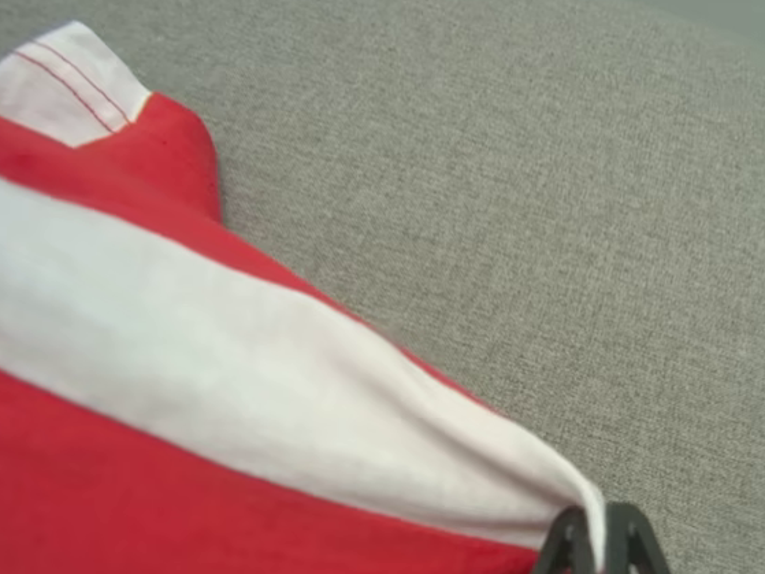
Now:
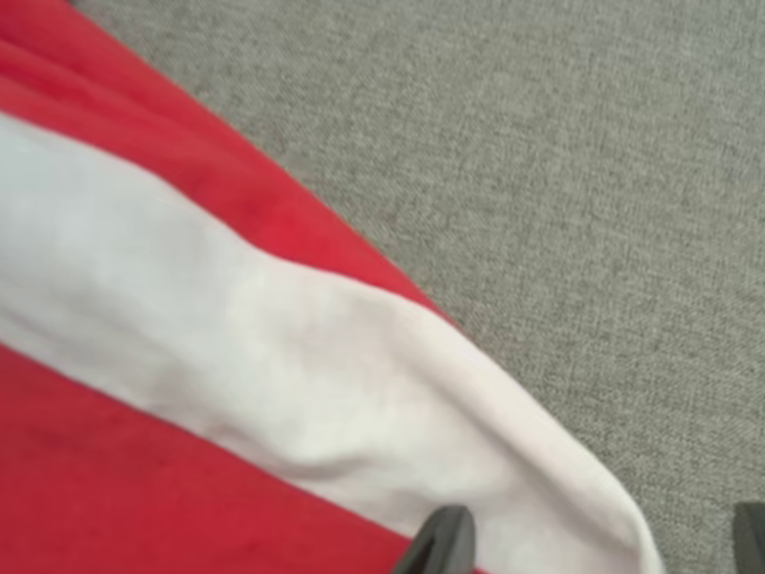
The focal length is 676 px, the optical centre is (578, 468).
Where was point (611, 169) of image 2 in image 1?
[681, 465]
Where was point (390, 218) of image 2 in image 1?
hidden
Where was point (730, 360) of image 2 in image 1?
out of view
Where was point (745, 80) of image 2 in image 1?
out of view
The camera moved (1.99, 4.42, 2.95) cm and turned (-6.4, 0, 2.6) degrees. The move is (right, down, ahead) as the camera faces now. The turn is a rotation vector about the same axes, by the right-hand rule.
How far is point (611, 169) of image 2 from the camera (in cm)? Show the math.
Same point in image 1: (681, 465)
Lens distortion: small
Corrected for the turn = (681, 465) rotated by (6.4, 0, -2.6) degrees = (680, 384)
Disparity in y = 384 − 169 = 215 px
Pixels from centre = 384 − 468 = -84 px
Depth = (focal length × move down − pixels from centre × move ahead) ÷ disparity = (676 × 4.42 − (-84) × 2.95) ÷ 215 = (2987.92 − (-247.8)) ÷ 215 = 3235.72 ÷ 215 = 15.0 cm
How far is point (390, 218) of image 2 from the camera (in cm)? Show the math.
Same point in image 1: hidden, so can't triangulate
Estimated depth ≈ 13.4 cm
